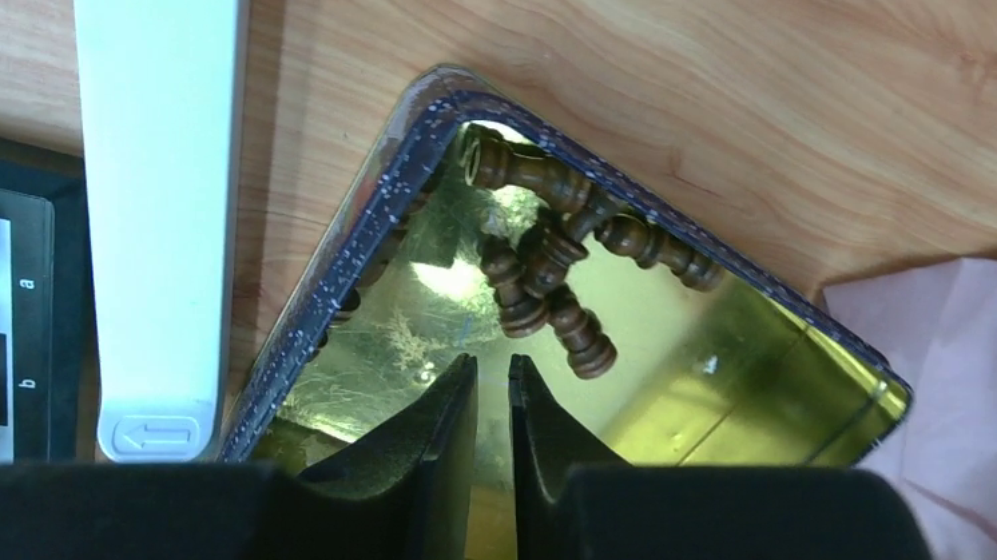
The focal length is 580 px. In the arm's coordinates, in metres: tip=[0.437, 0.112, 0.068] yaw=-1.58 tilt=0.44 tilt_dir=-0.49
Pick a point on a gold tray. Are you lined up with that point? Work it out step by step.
Gold tray: at (757, 378)
Spot straight below the gripper: (470, 298)
Error right in the image ≈ 0.112 m
Error up in the image ≈ -0.048 m
Image right, in the arm's axes = (cos(yaw), sin(yaw)) = (cos(-1.58), sin(-1.58)) = (-0.009, -1.000)
Image up, in the arm's axes = (-sin(yaw), cos(yaw)) = (1.000, -0.009)
Move = error right × image right + error up × image up = 0.112 × (-0.009, -1.000) + (-0.048) × (1.000, -0.009) = (-0.049, -0.112) m
New position = tip + move = (0.437, 0.112) + (-0.049, -0.112) = (0.388, 0.000) m
Length of the move = √((-0.049)² + (-0.112)²) = 0.122 m
Lined up (within 0.02 m)? 0.122 ≥ 0.02, so no
